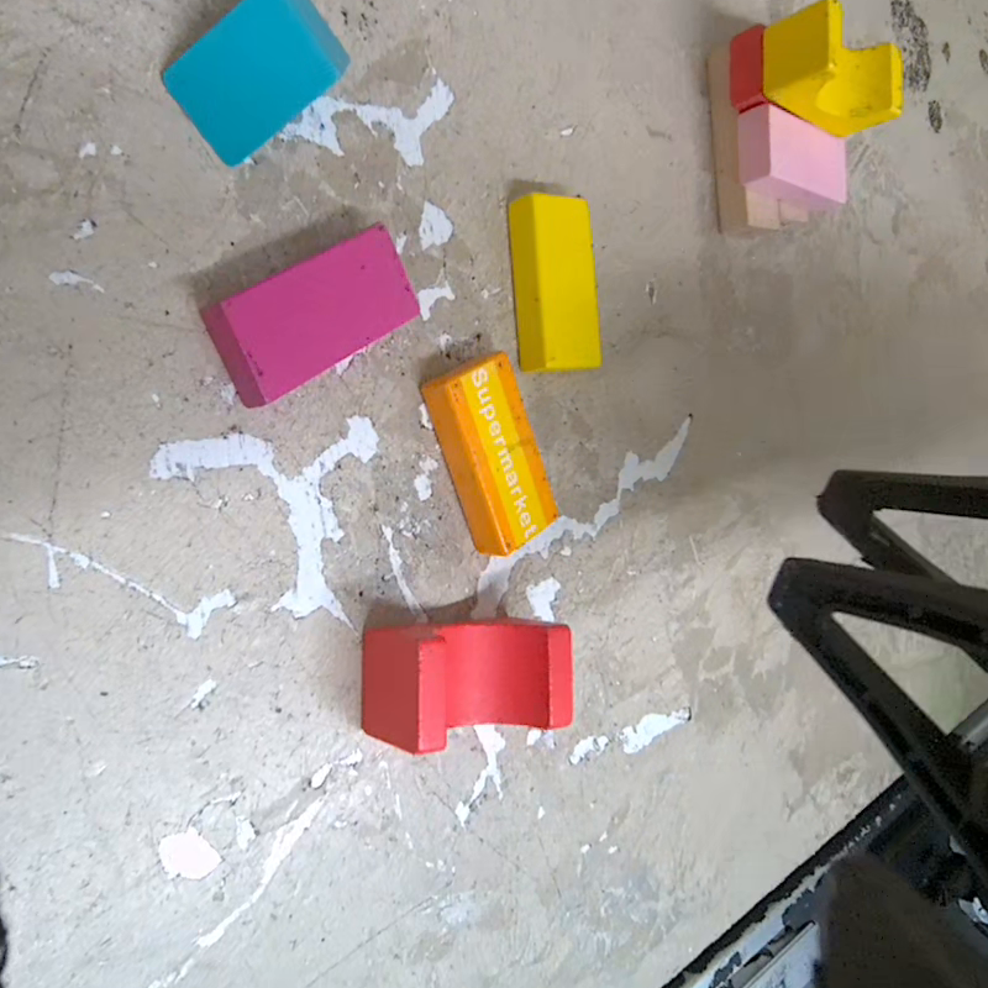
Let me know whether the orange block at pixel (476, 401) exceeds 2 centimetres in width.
Yes.

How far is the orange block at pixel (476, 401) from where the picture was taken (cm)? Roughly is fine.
Depth: 27 centimetres.

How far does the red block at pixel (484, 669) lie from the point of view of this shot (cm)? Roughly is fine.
The red block at pixel (484, 669) sits about 26 centimetres away.

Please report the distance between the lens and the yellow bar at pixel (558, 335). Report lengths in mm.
293 millimetres or so.

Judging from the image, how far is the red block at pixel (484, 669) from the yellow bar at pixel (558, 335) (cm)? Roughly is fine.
It's about 11 centimetres.

